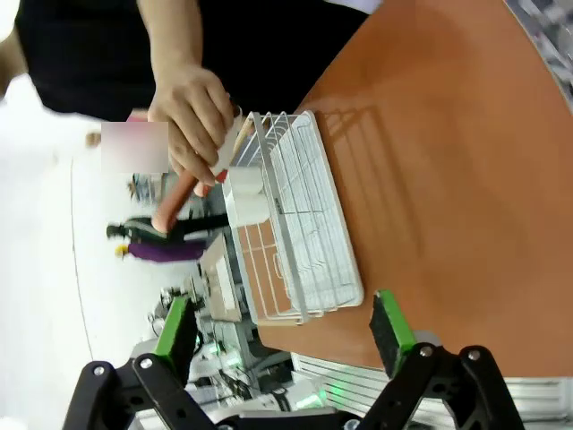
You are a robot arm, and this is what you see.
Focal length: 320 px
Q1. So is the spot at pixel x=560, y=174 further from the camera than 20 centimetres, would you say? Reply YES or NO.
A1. YES

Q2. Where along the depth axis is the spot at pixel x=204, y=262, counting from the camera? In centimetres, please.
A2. Around 291.3 centimetres

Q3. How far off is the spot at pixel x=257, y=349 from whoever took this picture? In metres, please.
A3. Around 2.036 metres

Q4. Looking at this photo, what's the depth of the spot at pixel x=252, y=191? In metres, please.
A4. Around 0.819 metres

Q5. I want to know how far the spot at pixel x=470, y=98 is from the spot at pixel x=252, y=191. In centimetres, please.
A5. Around 57.1 centimetres

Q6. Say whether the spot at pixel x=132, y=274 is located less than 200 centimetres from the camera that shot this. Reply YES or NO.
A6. NO

